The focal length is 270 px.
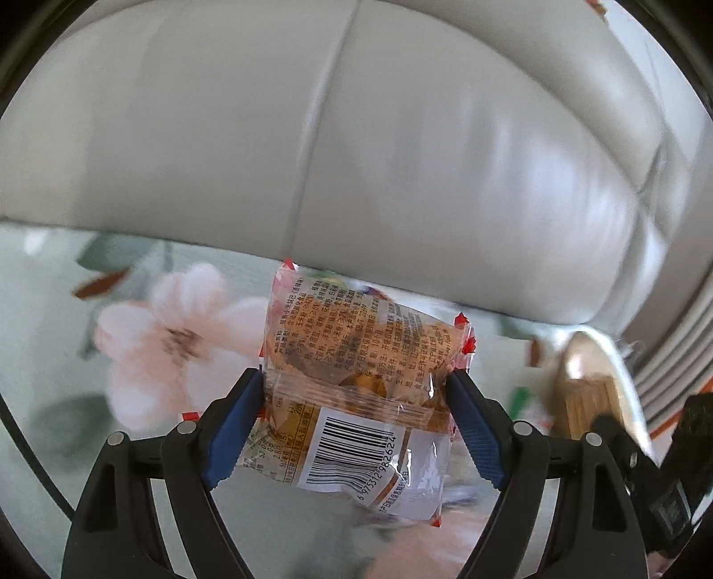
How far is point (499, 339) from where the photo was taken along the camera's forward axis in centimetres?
35.9

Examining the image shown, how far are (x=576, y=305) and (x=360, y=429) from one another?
0.502 meters

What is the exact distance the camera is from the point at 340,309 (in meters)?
0.111

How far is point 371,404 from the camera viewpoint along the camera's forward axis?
0.319 feet

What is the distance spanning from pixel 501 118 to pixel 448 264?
17.7 centimetres

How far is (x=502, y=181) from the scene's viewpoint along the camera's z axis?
24.0cm

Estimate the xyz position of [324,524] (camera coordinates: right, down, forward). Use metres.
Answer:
(-0.027, 0.190, 0.177)

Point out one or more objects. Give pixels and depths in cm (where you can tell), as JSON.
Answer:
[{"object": "pale leather sofa", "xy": [356, 133], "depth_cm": 20.5}, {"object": "clear crinkly snack packet", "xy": [356, 383]}]

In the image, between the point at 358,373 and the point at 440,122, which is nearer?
the point at 358,373

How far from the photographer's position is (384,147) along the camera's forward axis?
215mm

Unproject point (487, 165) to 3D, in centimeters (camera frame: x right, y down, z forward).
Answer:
(12.9, -13.5, 22.8)

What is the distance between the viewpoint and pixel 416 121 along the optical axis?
19.8 cm

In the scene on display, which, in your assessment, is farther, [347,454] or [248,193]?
[248,193]

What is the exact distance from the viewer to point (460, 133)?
8.12 inches

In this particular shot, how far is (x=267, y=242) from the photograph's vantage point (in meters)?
0.278

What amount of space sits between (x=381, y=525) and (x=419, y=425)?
0.577ft

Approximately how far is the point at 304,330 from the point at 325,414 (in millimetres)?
33

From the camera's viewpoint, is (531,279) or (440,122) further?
(531,279)
